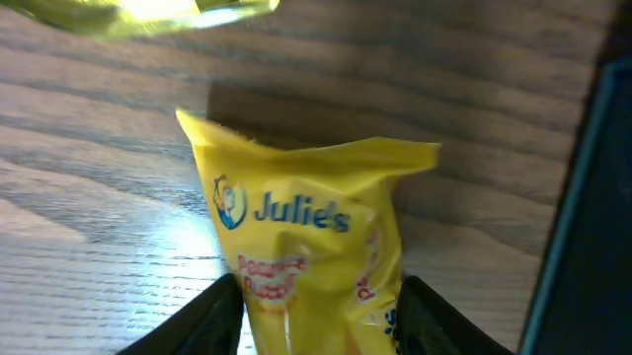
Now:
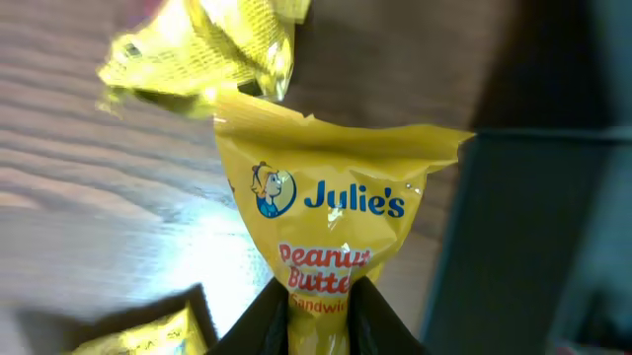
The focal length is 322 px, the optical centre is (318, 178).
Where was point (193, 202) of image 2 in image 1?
[136, 208]
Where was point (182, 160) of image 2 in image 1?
[112, 136]
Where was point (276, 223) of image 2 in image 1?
moved
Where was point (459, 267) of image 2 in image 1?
[597, 304]
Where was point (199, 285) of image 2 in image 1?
hidden
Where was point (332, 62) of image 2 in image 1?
out of view
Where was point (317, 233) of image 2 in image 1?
moved
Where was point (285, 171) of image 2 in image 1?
moved
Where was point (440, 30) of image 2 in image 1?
out of view
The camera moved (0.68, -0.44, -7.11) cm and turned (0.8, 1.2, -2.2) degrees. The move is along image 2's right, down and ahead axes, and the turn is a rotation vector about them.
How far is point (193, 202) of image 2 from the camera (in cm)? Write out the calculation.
Same point in image 1: (136, 208)
Lens distortion: small
With the camera's turn undone = (136, 208) rotated by (-0.8, -1.2, 2.2) degrees = (126, 206)
Parallax in x = 126 - 193 = -67 px
Pixels from centre = 126 - 318 = -192 px
Depth = (focal length * move right - pixels from centre * move ahead) / parallax = (322 * 0.68 - (-192) * (-7.11)) / (-67) = (218.96 - 1365.12) / (-67) = -1146.16 / (-67) = 17.1 cm
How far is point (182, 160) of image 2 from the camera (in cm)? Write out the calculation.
Same point in image 1: (112, 136)
Lens distortion: small
With the camera's turn undone = (112, 136) rotated by (-0.8, -1.2, 2.2) degrees = (104, 132)
Parallax in x = 104 - 182 = -78 px
Pixels from centre = 104 - 318 = -214 px
Depth = (focal length * move right - pixels from centre * move ahead) / parallax = (322 * 0.68 - (-214) * (-7.11)) / (-78) = (218.96 - 1521.54) / (-78) = -1302.58 / (-78) = 16.7 cm
